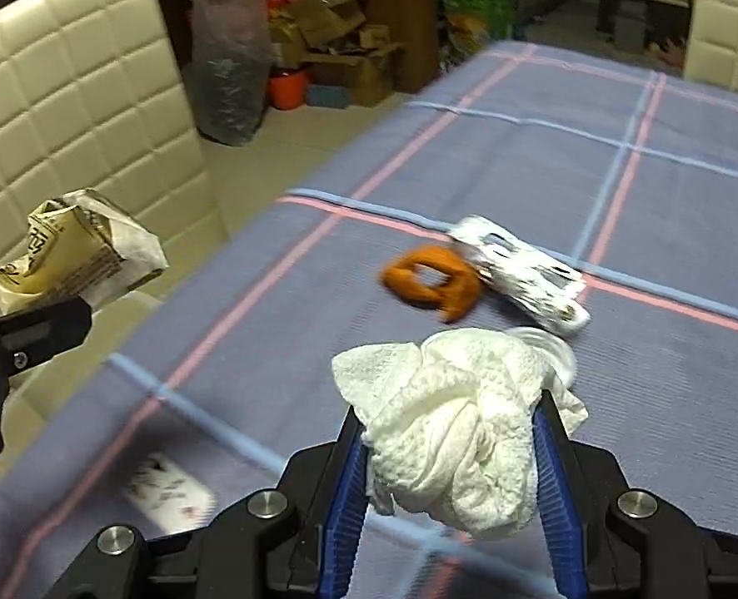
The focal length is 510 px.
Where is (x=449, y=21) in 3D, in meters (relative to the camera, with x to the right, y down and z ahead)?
(0.367, -1.422, 2.326)

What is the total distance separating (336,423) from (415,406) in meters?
0.119

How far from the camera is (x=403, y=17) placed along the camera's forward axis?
80.94 inches

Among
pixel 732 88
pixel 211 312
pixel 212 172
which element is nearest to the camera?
pixel 211 312

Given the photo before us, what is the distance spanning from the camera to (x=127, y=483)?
208 mm

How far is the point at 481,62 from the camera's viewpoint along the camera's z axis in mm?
508

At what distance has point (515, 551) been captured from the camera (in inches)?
6.56

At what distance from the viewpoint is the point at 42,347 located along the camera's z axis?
14.1 centimetres

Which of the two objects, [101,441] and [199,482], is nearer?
[199,482]

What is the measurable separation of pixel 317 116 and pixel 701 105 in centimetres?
203.8

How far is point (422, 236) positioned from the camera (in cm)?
30.3

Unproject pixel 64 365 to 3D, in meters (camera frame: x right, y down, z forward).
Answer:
(-0.340, 0.073, 0.493)

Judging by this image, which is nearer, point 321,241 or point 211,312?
point 211,312

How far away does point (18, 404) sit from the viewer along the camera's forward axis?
44.7 cm

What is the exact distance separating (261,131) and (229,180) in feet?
1.312

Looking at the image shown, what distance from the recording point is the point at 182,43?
3.113 m

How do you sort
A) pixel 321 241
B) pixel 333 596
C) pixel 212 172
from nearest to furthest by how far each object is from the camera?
pixel 333 596 → pixel 321 241 → pixel 212 172

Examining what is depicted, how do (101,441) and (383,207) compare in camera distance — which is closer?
(101,441)

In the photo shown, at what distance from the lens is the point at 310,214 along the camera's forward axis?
0.335 meters

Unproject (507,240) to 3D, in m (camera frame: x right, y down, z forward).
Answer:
(0.069, -0.029, 0.248)

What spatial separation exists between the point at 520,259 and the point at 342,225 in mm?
125

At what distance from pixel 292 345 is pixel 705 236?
256mm

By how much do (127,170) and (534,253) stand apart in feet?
1.723
